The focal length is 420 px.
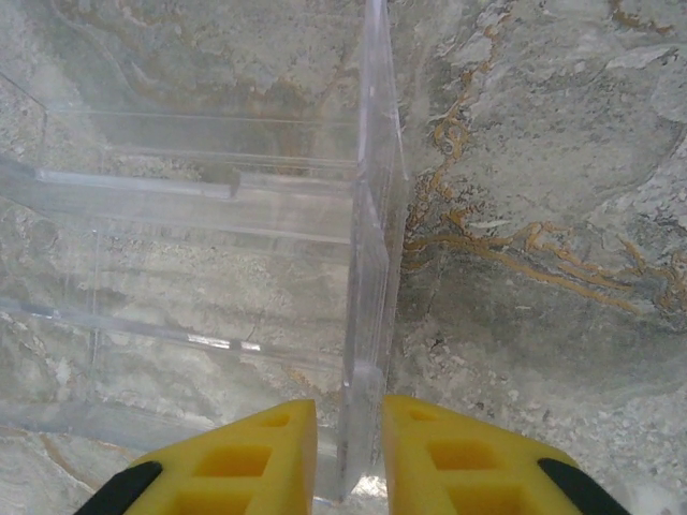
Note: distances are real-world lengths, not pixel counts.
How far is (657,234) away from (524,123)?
0.153 feet

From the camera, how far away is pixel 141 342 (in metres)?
0.148

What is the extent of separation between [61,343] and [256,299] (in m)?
0.081

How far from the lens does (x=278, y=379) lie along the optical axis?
13.8 cm

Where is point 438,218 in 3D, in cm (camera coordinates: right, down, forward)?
(2.8, -1.2, 12.4)

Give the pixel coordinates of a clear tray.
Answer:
(370, 215)

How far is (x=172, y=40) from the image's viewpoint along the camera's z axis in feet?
0.456

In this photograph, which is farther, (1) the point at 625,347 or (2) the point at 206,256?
(2) the point at 206,256

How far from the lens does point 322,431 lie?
13.6 centimetres

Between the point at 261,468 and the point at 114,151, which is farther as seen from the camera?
the point at 114,151

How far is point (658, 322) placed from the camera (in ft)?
0.372

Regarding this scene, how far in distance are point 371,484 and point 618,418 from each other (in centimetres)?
7.5

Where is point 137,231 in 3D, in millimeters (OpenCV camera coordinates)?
(-72, -9, 146)

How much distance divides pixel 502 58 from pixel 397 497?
0.114 meters

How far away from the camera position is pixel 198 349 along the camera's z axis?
5.65 inches

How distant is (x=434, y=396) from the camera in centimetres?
12.8

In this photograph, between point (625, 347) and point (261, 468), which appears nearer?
point (261, 468)

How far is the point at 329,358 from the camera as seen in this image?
0.440 ft
